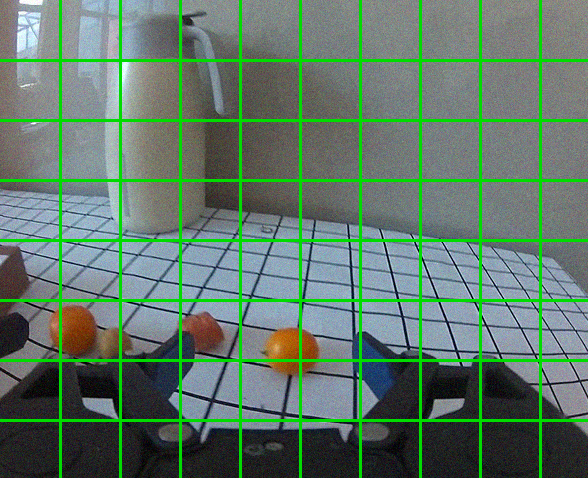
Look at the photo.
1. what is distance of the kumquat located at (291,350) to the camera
21.0 centimetres
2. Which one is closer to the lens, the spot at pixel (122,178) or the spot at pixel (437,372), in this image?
The spot at pixel (437,372)
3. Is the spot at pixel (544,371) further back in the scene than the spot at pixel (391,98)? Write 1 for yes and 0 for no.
0
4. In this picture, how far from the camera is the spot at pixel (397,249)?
41.6 centimetres
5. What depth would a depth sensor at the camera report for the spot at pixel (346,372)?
22.8 centimetres
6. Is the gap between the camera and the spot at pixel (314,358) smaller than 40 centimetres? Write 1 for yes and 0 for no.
1
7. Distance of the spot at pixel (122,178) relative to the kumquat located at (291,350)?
28.8 centimetres
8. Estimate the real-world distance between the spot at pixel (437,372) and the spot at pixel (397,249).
34.9 centimetres
